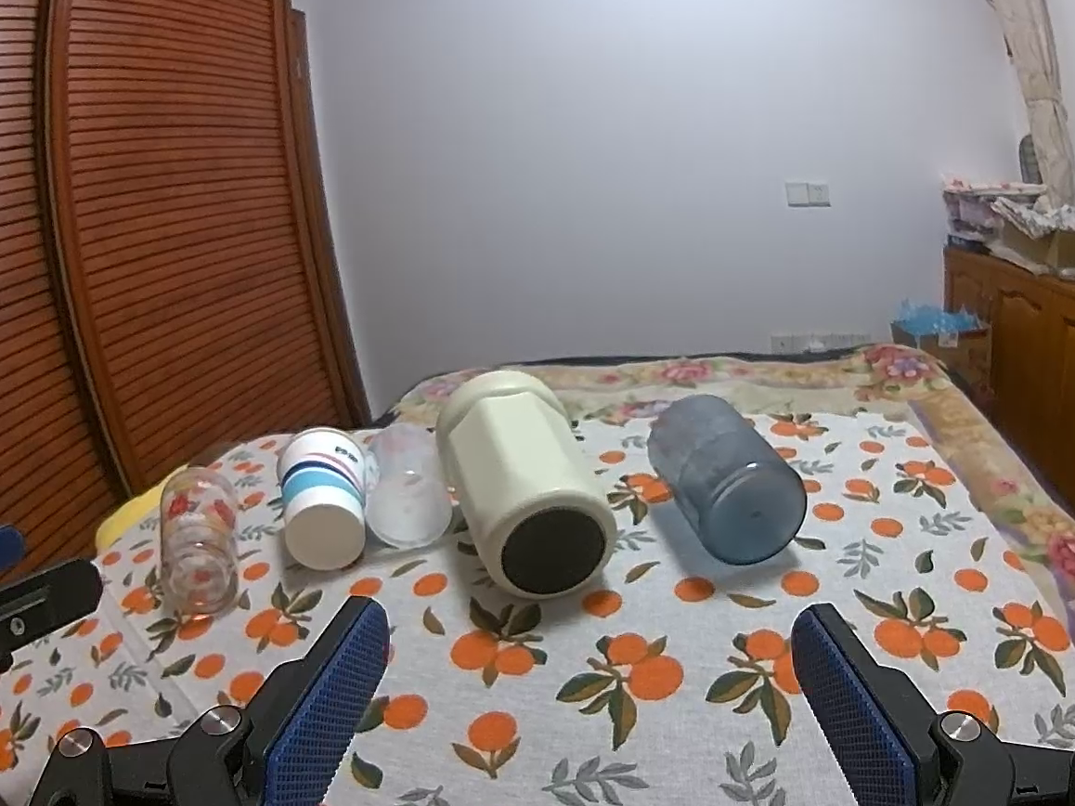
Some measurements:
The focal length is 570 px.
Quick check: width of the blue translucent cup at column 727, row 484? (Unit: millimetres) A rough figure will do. 60 mm
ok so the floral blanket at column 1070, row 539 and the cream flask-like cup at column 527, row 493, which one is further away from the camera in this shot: the floral blanket
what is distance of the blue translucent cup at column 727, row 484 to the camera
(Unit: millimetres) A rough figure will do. 279 mm
